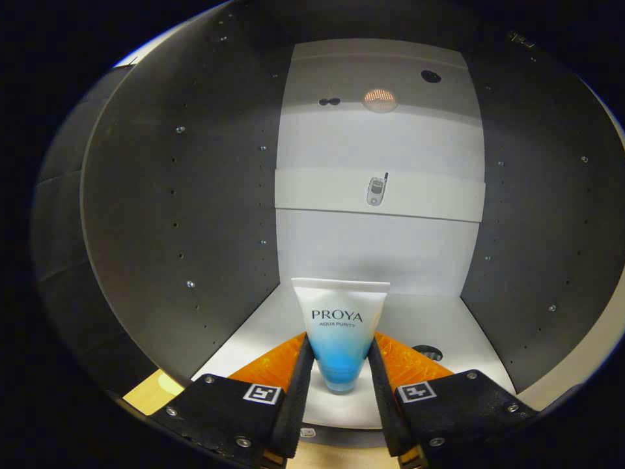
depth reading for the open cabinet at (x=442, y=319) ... 24.1 centimeters.
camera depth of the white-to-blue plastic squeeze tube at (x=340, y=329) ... 10.3 centimeters.
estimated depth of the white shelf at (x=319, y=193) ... 33.7 centimeters.
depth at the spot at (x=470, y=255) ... 29.2 centimeters.
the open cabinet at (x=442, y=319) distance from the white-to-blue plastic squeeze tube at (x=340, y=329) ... 23.2 centimeters.
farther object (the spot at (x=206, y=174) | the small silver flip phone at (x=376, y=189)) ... The small silver flip phone at (x=376, y=189).
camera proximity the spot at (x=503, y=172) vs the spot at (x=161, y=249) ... The spot at (x=161, y=249).
